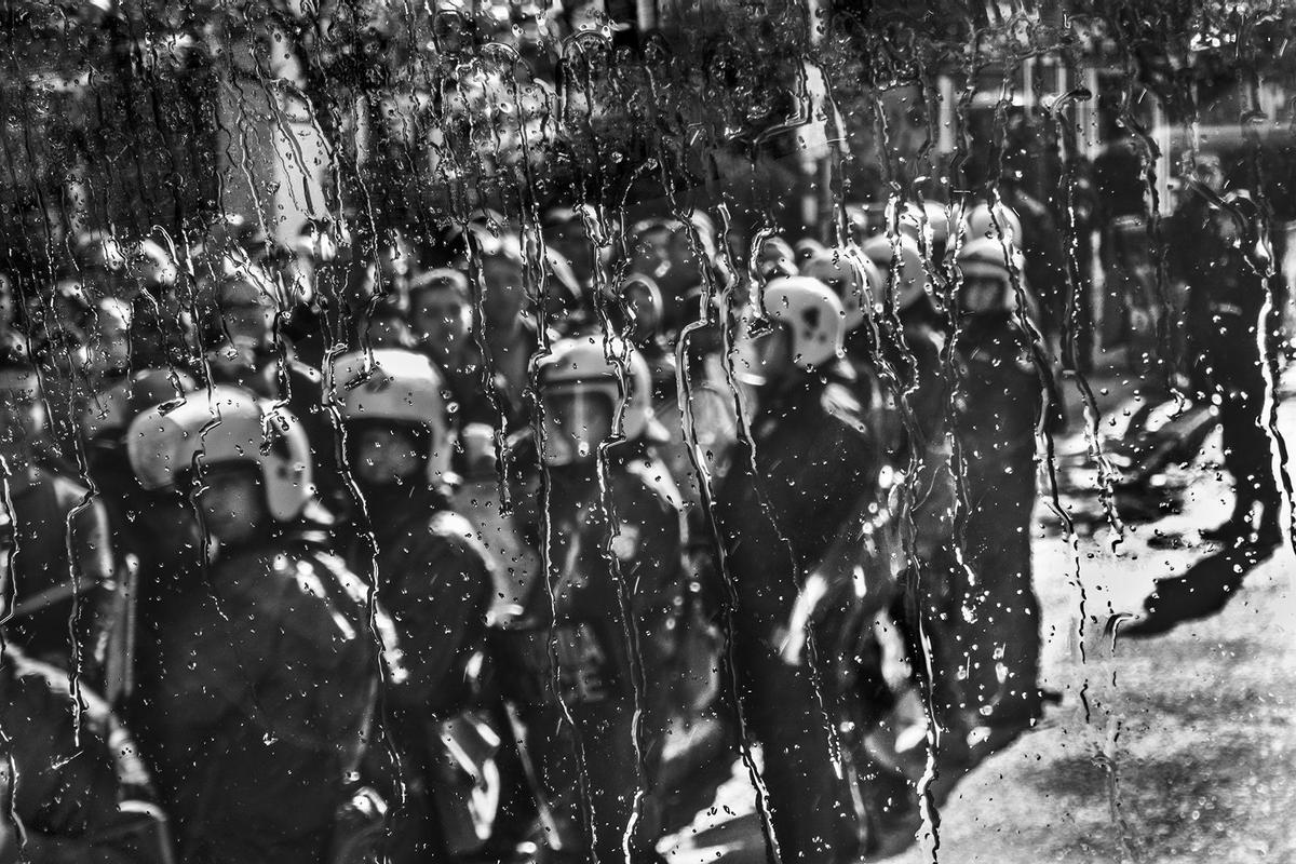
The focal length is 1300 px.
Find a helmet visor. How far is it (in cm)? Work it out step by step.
Pixel: (577, 422)
Edges: (552, 463), (597, 388)
Apparent span = √((597 − 552)² + (463 − 388)²) = 87 px
Real span ≈ 15.8 cm
Distance = focal length × real span / apparent span = 1300 × 15.8 / 87 = 236.1 cm
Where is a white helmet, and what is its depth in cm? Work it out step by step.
Pixel: (225, 444)
Edges: (130, 428), (310, 460)
Apparent span = √((310 − 130)² + (460 − 428)²) = 183 px
Real span ≈ 33.1 cm
Distance = focal length × real span / apparent span = 1300 × 33.1 / 183 = 235.1 cm
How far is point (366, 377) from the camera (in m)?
2.325
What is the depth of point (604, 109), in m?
2.285
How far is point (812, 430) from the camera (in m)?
2.285
